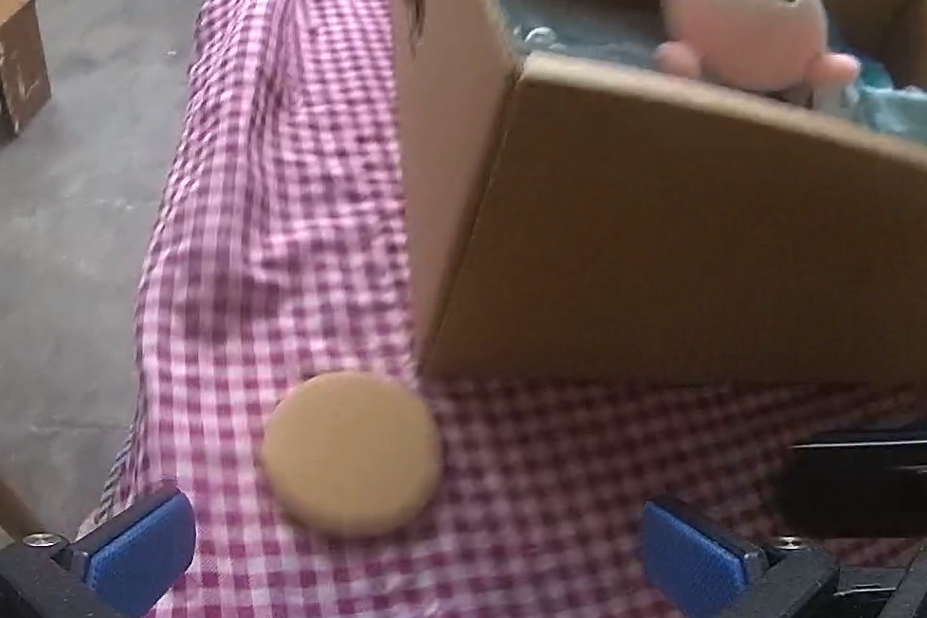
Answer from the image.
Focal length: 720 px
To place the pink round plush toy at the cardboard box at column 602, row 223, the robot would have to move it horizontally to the left in the image.
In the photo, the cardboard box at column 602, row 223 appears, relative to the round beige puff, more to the right.
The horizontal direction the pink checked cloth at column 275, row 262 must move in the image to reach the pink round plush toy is right.
